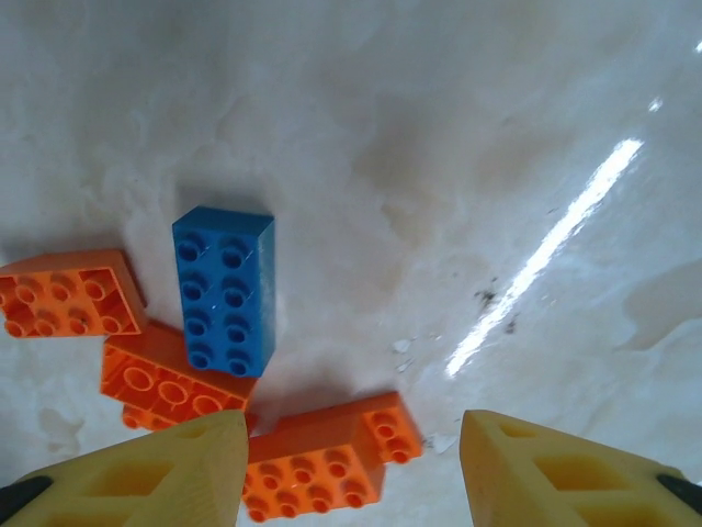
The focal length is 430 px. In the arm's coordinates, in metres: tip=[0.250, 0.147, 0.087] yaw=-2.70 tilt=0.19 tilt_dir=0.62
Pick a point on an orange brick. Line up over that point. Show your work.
Orange brick: pixel (81, 293)
Spot straight below the gripper: (390, 264)
Gap right in the image ≈ -0.121 m
Gap up in the image ≈ -0.013 m
Image right, in the arm's axes = (cos(yaw), sin(yaw)) = (cos(-2.70), sin(-2.70)) = (-0.904, -0.427)
Image up, in the arm's axes = (-sin(yaw), cos(yaw)) = (0.427, -0.904)
Move = gap right × image right + gap up × image up = -0.121 × (-0.904, -0.427) + (-0.013) × (0.427, -0.904) = (0.104, 0.063) m
New position = tip + move = (0.250, 0.147) + (0.104, 0.063) = (0.354, 0.210) m
Distance to move = √(0.104² + 0.063²) = 0.122 m
Lined up to begin with (within 0.02 m)? 0.122 ≥ 0.02, so no
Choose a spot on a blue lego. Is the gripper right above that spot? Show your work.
Blue lego: pixel (225, 247)
Spot straight below the gripper: (390, 264)
Gap right in the image ≈ -0.055 m
Gap up in the image ≈ 0.013 m
Image right, in the arm's axes = (cos(yaw), sin(yaw)) = (cos(-2.70), sin(-2.70)) = (-0.904, -0.427)
Image up, in the arm's axes = (-sin(yaw), cos(yaw)) = (0.427, -0.904)
Move = gap right × image right + gap up × image up = -0.055 × (-0.904, -0.427) + 0.013 × (0.427, -0.904) = (0.055, 0.012) m
New position = tip + move = (0.250, 0.147) + (0.055, 0.012) = (0.305, 0.159) m
Distance to move = √(0.055² + 0.012²) = 0.056 m
Lined up (within 0.02 m)? 0.056 ≥ 0.02, so no
